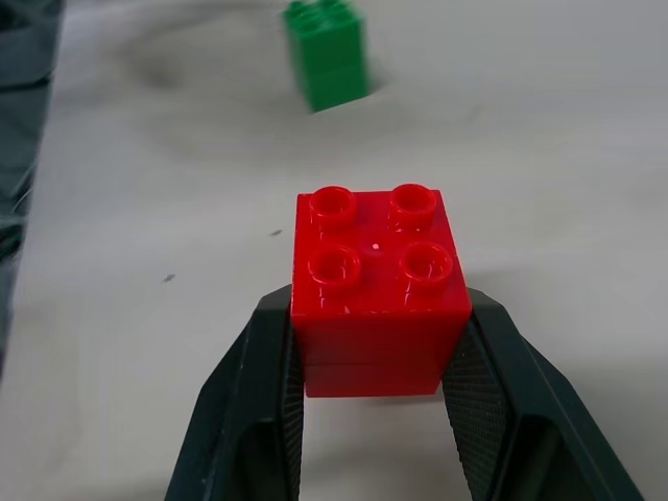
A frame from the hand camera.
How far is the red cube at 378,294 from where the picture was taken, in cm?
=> 7.3 cm from the camera.
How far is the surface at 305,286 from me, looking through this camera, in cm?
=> It's 7.5 cm away.
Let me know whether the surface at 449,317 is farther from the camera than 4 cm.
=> yes
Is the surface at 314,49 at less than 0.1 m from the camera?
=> no
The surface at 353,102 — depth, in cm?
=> Close to 20.2 cm.
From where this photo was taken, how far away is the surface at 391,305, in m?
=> Close to 0.072 m.
